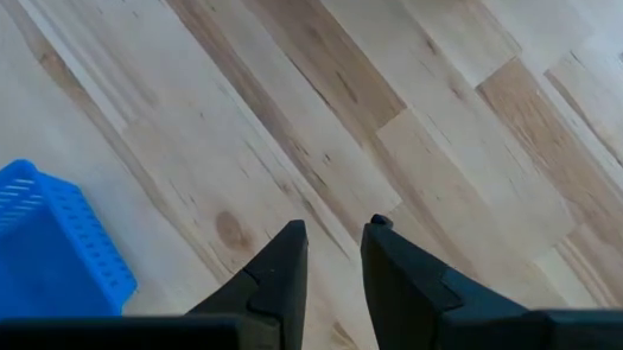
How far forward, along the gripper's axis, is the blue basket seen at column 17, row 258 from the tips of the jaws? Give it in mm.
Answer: 141 mm from the fingertips.
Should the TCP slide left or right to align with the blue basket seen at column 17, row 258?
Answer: left
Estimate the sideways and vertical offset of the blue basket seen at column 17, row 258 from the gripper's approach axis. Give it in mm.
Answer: Go 219 mm to the left and 103 mm down.
